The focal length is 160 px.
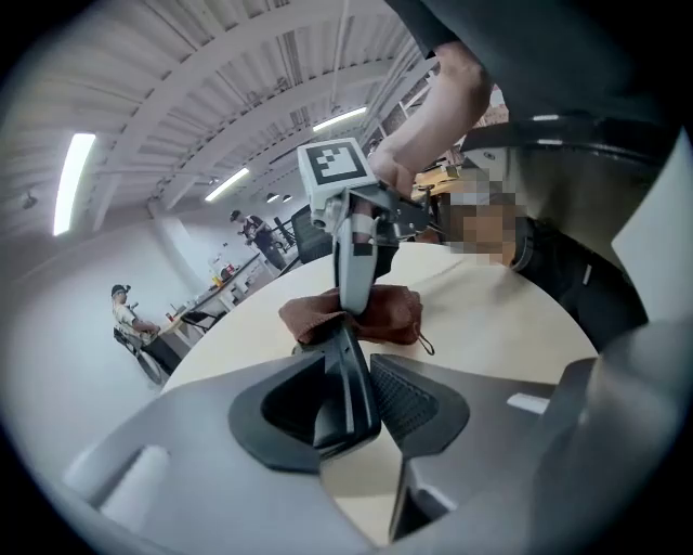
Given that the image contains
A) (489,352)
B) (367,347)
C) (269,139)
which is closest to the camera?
(489,352)

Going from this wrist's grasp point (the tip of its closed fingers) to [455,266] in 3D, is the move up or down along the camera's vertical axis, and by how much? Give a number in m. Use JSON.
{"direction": "up", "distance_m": 0.069}

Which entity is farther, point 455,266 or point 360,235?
point 455,266

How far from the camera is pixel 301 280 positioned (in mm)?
566

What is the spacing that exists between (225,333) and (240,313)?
103 mm

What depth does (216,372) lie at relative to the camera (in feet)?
0.98

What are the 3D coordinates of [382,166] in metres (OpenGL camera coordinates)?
(0.048, 0.139, -0.185)

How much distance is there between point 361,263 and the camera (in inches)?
6.42

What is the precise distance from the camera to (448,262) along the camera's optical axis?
0.991 ft

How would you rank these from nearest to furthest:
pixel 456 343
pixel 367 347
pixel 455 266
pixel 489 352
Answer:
1. pixel 489 352
2. pixel 456 343
3. pixel 367 347
4. pixel 455 266

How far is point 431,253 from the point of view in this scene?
14.05 inches

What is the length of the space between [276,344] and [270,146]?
16.583ft

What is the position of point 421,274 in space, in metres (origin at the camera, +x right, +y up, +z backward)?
(0.153, -0.001, -0.310)

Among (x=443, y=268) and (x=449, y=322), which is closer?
(x=449, y=322)

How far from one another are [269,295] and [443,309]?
568 mm

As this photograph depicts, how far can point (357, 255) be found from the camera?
161 millimetres

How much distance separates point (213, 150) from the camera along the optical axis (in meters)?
2.00

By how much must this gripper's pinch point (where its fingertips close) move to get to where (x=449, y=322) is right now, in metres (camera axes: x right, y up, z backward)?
(0.135, -0.013, -0.087)

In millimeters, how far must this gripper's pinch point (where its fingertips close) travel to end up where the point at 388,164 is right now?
216

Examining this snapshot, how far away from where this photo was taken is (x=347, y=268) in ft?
0.53

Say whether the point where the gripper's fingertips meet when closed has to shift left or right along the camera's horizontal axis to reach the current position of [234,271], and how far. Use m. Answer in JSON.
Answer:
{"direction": "left", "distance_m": 1.452}

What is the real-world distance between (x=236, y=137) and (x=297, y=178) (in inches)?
103.34

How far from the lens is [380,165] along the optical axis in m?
0.19

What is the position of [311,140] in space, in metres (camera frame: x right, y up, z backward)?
(-0.986, 3.862, -3.882)

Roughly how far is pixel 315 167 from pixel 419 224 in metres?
0.14

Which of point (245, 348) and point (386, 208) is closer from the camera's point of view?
point (386, 208)

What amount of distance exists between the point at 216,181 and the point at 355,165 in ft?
13.57
